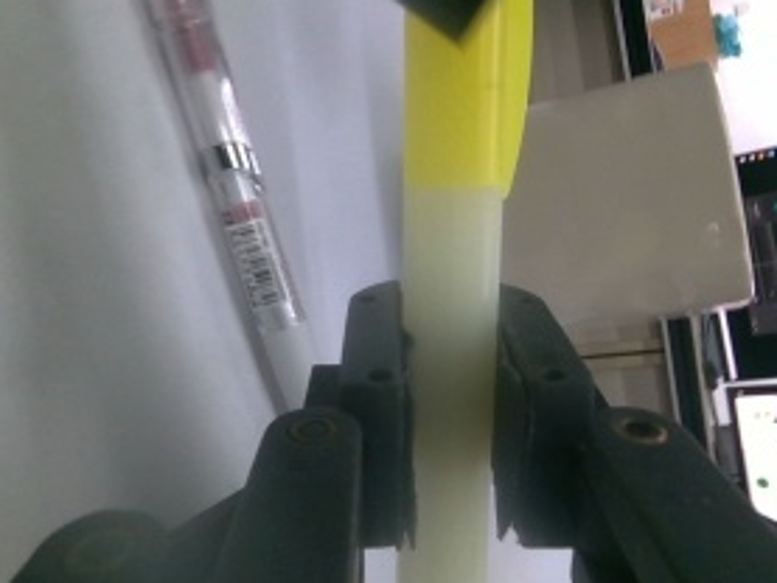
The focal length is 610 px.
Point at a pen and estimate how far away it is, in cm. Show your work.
Position in the image: (180, 23)
Edge pixels: (208, 187), (258, 171)
Size in pixels = √((258 - 208)² + (187 - 171)²) = 52 px
Actual size ≈ 1.1 cm
Distance = focal length · actual size / size in pixels = 610 · 1.1 / 52 = 12.9 cm
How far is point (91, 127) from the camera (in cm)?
11.1
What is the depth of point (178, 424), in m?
0.12
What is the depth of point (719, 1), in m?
2.88
